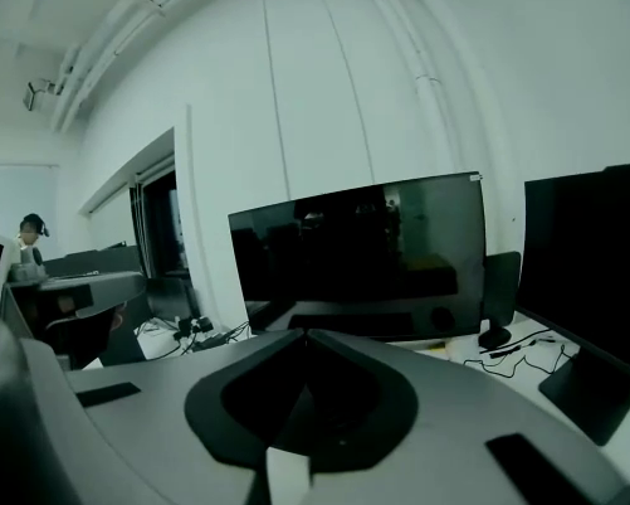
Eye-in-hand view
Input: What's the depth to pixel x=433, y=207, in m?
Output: 0.355 m
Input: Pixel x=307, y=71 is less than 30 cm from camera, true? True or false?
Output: false
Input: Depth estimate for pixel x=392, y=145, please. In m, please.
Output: 0.554 m
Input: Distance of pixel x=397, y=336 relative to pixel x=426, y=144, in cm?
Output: 59.1 cm
